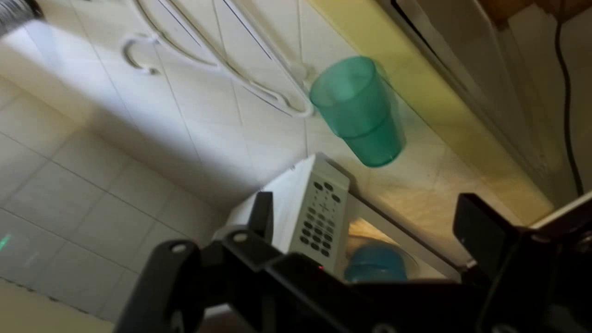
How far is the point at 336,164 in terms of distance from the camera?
0.597 meters

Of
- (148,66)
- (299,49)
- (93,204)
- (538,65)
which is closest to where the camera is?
(299,49)

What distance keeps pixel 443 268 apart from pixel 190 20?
2.008 feet

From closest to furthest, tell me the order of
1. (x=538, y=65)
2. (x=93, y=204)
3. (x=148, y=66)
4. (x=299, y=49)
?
(x=299, y=49) → (x=148, y=66) → (x=93, y=204) → (x=538, y=65)

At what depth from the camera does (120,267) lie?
0.615 metres

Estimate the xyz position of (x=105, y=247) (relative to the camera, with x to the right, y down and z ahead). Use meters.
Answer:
(-0.350, 0.144, 0.615)

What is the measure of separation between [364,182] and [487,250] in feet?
1.582

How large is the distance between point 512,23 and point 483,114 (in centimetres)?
93.2

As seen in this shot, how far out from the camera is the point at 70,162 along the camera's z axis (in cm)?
64.1

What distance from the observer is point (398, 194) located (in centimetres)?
61.4

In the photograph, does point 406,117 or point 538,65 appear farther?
point 538,65

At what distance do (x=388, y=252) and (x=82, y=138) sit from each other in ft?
2.082

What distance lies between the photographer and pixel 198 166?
2.293 feet

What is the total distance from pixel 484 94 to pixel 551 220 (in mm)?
222

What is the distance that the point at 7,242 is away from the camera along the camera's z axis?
1.750 feet

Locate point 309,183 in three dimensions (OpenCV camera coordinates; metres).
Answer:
(0.015, 0.024, 0.511)

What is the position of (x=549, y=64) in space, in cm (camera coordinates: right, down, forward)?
(74.2, -30.6, 100.5)

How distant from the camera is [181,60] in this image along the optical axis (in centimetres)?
50.8

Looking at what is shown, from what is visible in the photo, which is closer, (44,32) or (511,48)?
(44,32)

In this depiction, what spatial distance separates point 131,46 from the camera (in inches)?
20.20

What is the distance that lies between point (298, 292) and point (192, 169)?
666 mm

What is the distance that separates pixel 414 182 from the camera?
586mm
